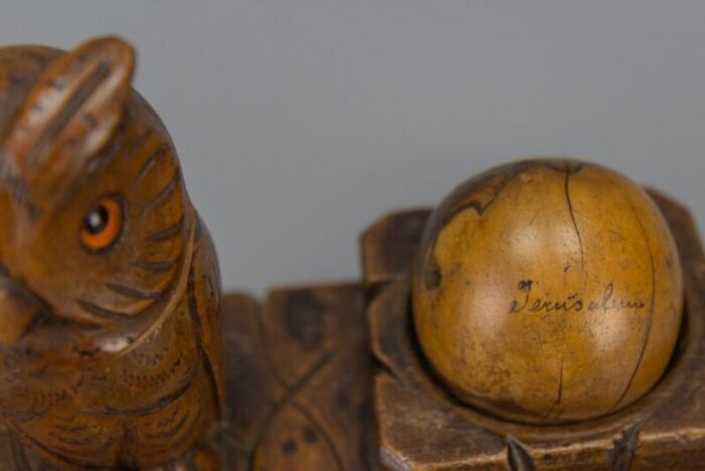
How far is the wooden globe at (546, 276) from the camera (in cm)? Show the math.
Edge pixels: (410, 295), (684, 295)
Real size ~ 4.3 cm
Size in the image = 684 - 410 = 274 px
Focal length ~ 1510 px
Depth = focal length * real size / size in the image = 1510 * 4.3 / 274 = 23.7 cm
